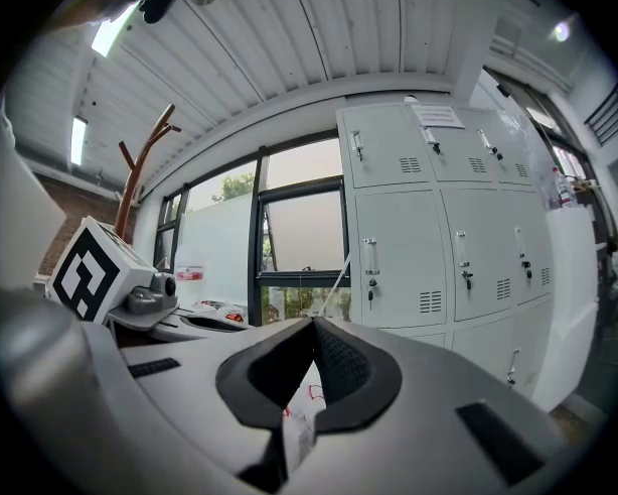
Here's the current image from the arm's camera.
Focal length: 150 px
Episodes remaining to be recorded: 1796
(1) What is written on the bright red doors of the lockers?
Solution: The locker doors are pale grey, not red.
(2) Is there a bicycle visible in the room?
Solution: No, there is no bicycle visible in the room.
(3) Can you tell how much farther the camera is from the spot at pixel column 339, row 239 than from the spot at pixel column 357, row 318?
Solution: ~34.0 inches.
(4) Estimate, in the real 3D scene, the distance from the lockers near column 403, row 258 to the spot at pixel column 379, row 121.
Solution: ~22.0 inches.
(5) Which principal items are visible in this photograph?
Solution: Lockers, windows, a gripper, a wooden stand, ceiling lights, a patterned box and a bottle.
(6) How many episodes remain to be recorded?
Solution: There are 1796 episodes remaining to be recorded.
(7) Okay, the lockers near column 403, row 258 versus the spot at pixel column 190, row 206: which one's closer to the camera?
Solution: The lockers near column 403, row 258.
